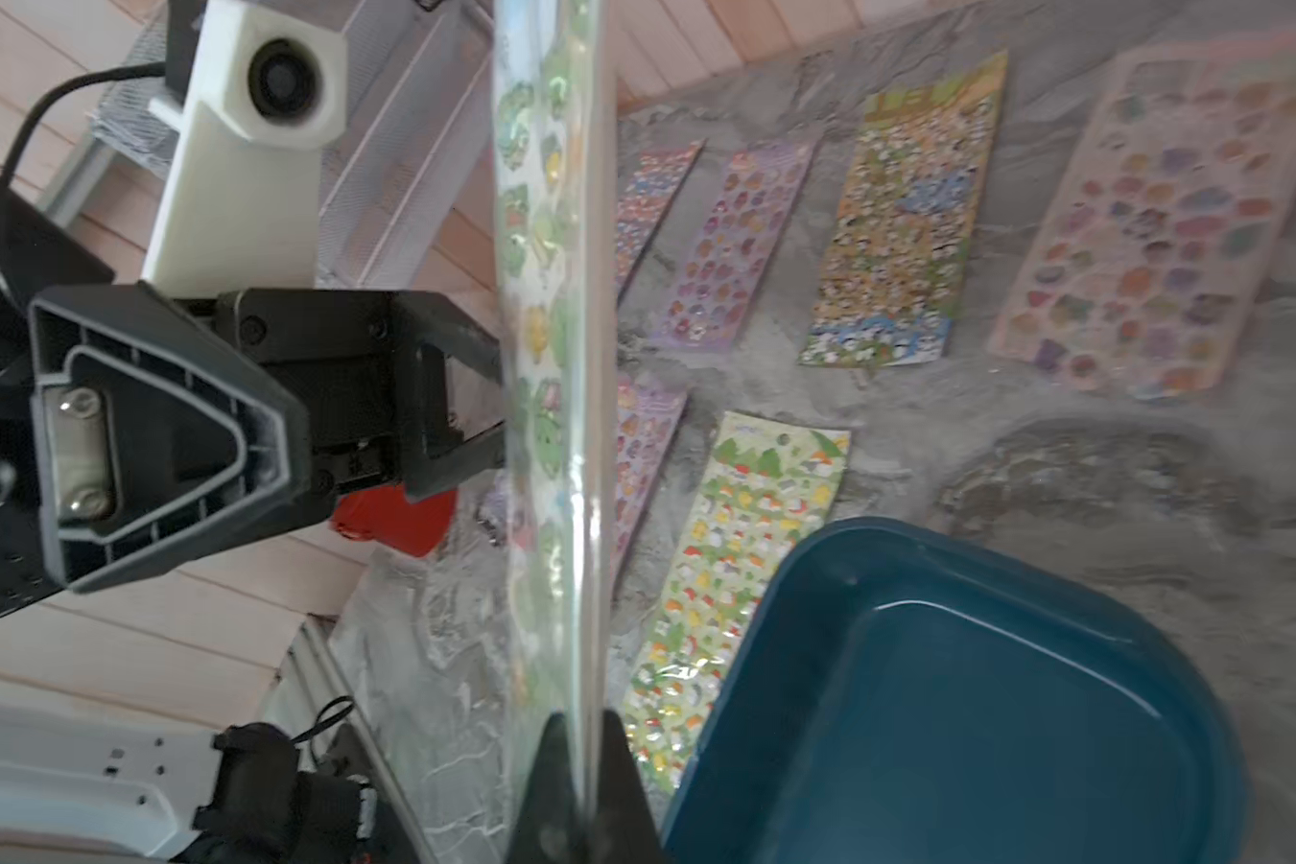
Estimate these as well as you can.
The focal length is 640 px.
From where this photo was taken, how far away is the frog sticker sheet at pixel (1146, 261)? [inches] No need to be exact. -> 12 inches from the camera.
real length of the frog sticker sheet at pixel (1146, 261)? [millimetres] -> It's about 193 millimetres long.
